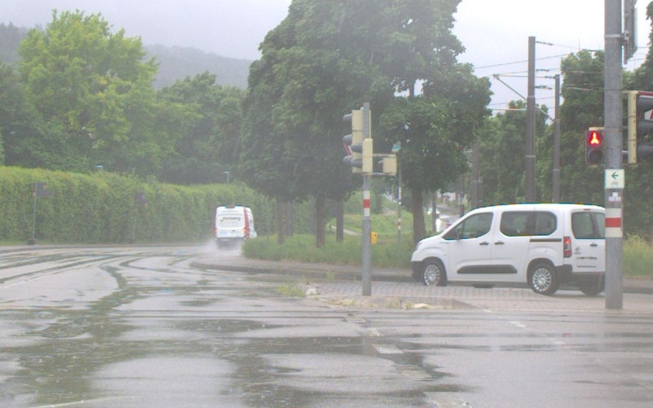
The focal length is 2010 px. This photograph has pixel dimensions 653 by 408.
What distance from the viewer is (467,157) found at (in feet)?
175

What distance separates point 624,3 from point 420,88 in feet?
78.5

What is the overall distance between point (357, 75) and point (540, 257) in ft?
46.3

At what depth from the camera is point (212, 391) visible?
53.6 ft

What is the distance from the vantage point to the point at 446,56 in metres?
52.9

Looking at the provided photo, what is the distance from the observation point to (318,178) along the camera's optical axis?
210 feet

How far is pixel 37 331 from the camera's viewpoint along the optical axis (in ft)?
80.3

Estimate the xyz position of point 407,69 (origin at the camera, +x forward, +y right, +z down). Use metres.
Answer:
(54.20, 2.18, -3.59)

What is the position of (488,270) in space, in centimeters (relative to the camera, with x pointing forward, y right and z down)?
(4090, 329, 133)

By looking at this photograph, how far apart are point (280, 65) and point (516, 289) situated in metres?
27.9

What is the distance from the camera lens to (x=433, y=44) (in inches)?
2079

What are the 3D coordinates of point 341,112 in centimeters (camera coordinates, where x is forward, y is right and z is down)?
(5344, 41, -242)

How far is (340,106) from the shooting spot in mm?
53369

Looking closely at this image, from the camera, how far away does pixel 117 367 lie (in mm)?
19018

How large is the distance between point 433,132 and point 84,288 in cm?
1711

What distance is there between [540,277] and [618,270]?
5.01ft

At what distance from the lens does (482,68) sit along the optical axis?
5547cm

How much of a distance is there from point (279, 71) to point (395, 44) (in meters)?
12.3
